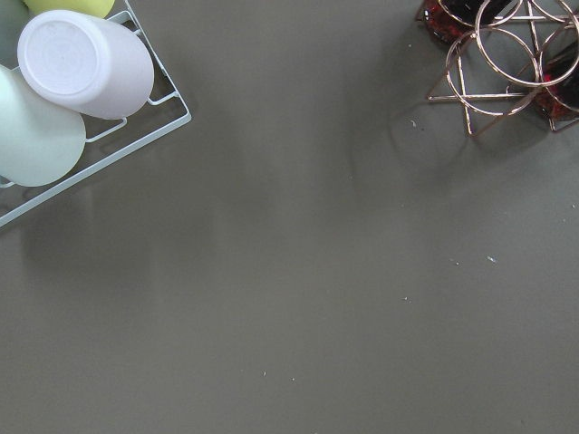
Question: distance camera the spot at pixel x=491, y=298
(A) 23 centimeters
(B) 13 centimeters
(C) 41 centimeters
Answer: (C) 41 centimeters

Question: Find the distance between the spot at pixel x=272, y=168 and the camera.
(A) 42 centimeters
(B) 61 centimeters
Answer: (A) 42 centimeters

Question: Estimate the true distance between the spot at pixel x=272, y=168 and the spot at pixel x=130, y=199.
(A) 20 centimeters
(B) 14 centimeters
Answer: (B) 14 centimeters

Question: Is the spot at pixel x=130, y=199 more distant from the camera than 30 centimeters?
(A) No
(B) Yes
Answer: (B) Yes

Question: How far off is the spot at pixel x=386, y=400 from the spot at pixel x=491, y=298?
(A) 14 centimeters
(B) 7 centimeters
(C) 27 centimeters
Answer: (A) 14 centimeters

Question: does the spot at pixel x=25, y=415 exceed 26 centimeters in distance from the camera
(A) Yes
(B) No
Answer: (A) Yes

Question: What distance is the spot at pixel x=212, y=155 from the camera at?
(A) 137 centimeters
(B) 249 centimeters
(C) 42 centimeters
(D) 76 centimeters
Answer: (C) 42 centimeters

